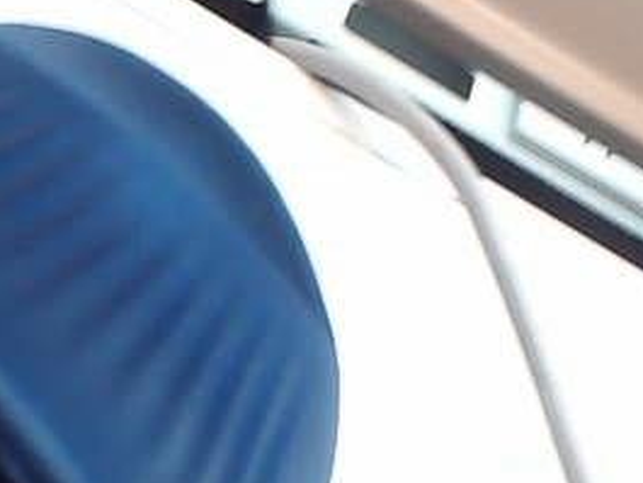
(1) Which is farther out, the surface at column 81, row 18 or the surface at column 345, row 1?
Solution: It's the surface at column 345, row 1.
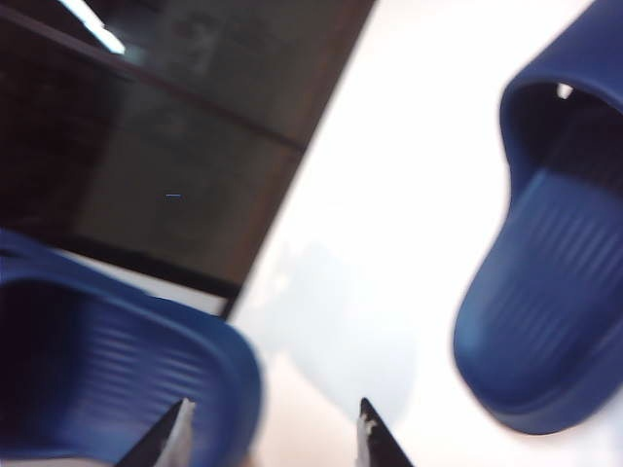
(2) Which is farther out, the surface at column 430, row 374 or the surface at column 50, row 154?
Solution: It's the surface at column 50, row 154.
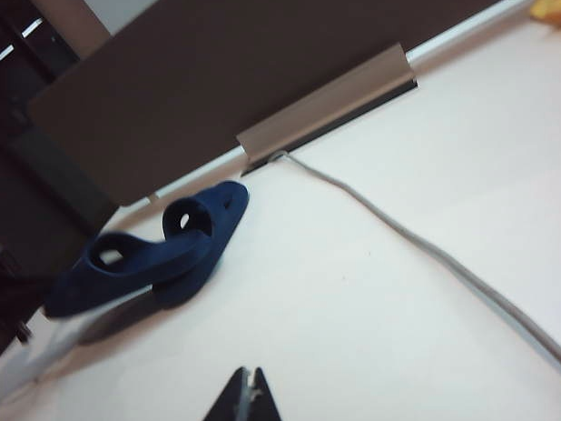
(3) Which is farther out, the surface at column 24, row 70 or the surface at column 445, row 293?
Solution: It's the surface at column 24, row 70.
